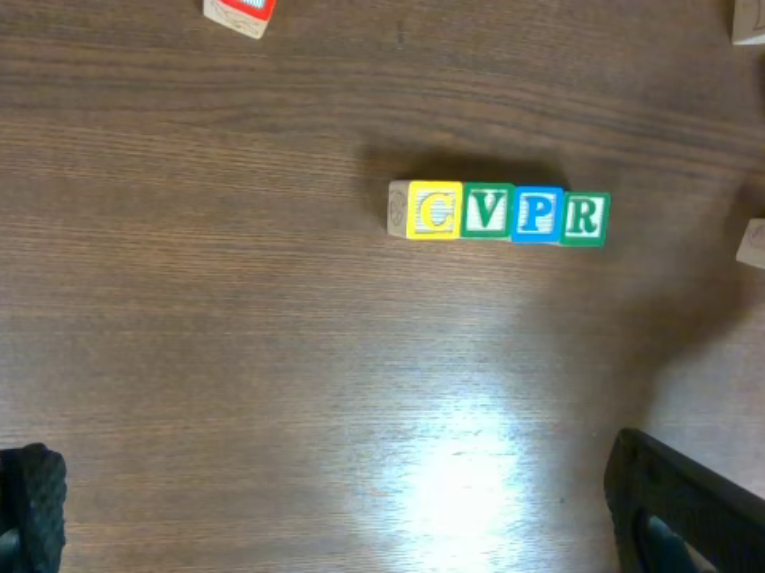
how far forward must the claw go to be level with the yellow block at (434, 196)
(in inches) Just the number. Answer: 7.5
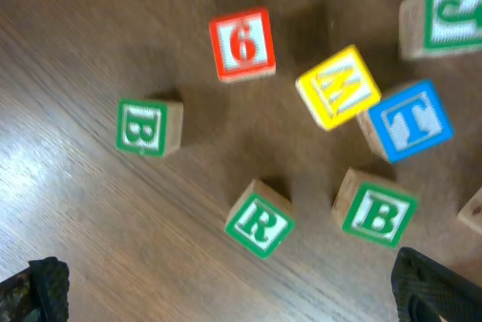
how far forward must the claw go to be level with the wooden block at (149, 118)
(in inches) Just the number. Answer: 3.8
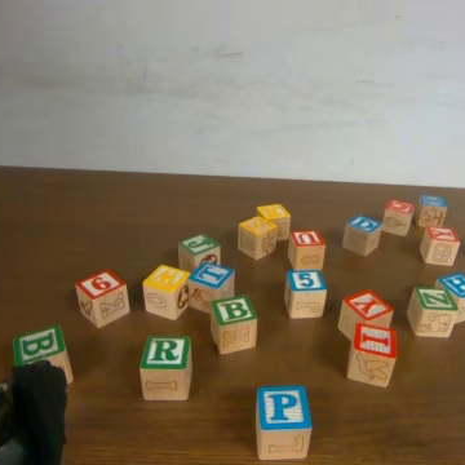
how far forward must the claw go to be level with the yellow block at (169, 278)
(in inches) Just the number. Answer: 9.1
